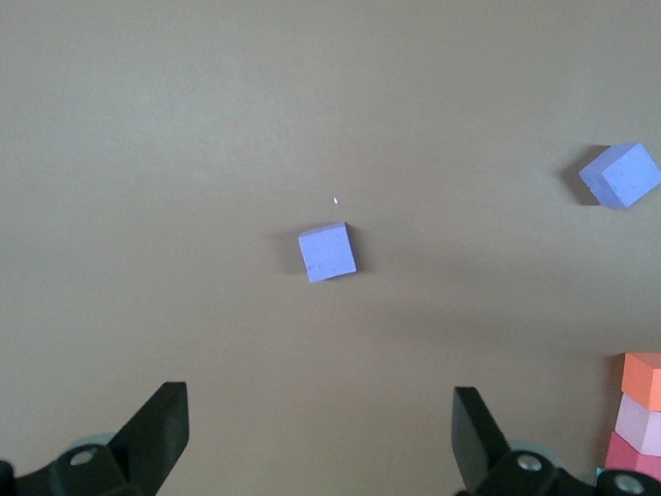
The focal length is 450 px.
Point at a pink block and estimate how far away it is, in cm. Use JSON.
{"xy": [623, 455], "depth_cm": 64.5}
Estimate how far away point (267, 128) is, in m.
0.611
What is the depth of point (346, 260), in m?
0.569
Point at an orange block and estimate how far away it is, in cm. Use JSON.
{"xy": [660, 380], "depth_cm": 59.7}
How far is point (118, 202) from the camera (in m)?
0.621
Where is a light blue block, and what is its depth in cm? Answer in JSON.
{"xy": [623, 172], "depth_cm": 56.2}
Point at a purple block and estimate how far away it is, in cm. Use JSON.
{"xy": [660, 434], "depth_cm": 60.7}
